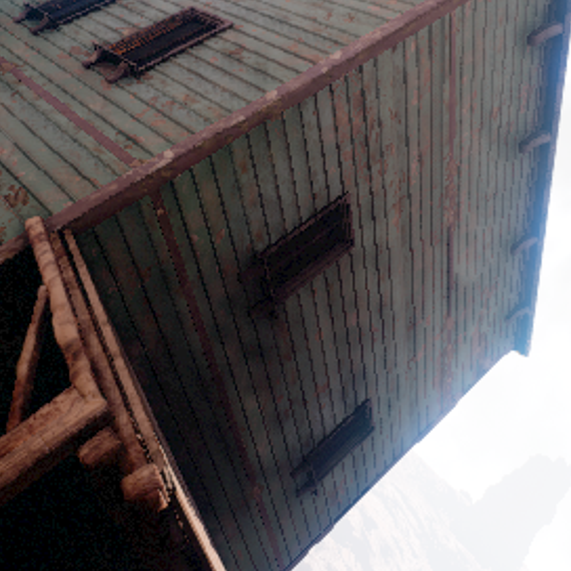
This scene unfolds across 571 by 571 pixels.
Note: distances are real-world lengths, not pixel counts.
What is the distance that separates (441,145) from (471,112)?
24.0 inches

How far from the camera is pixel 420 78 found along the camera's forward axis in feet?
24.1

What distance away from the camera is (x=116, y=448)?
3.78m

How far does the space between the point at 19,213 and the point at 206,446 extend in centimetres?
386

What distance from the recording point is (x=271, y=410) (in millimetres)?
8787

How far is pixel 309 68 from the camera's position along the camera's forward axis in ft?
20.7

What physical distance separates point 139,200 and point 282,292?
2515mm

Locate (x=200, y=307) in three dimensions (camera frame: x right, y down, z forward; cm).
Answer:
(-86, 17, 686)

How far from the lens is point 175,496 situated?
3987mm

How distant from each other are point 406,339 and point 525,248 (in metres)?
3.00

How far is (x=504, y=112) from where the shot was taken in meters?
8.97

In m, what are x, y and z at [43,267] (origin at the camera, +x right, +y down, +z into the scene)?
(-1.70, -0.15, 4.71)

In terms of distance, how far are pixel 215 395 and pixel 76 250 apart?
126 inches

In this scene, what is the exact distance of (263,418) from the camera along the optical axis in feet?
28.7

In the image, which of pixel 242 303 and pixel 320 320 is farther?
pixel 320 320

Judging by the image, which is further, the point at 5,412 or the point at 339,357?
the point at 339,357

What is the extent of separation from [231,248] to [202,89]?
161cm

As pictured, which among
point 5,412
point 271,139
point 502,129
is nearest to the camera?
point 5,412

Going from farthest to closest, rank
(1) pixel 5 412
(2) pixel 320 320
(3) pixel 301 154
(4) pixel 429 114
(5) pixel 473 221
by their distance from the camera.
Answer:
(5) pixel 473 221 → (2) pixel 320 320 → (4) pixel 429 114 → (3) pixel 301 154 → (1) pixel 5 412

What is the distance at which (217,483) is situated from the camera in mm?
8791

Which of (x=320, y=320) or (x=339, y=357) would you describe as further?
(x=339, y=357)

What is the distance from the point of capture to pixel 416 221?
885cm

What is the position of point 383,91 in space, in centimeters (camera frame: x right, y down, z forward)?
(105, -211, 700)
